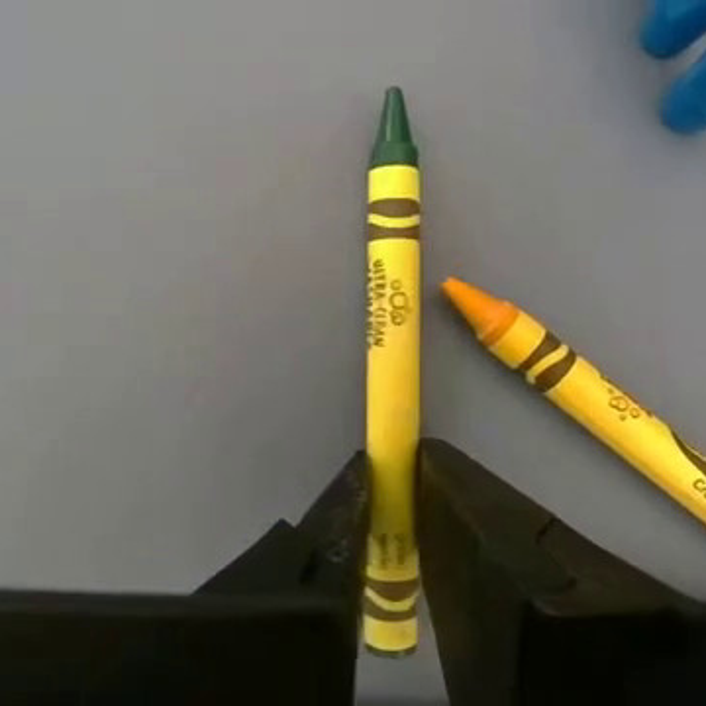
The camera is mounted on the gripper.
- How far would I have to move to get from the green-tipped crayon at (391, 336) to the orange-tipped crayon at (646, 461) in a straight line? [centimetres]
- 4.5 centimetres
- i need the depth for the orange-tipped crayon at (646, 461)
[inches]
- 3.9 inches
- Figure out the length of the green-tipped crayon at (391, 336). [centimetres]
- 8.9 centimetres
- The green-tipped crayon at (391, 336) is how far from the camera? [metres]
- 0.098 metres
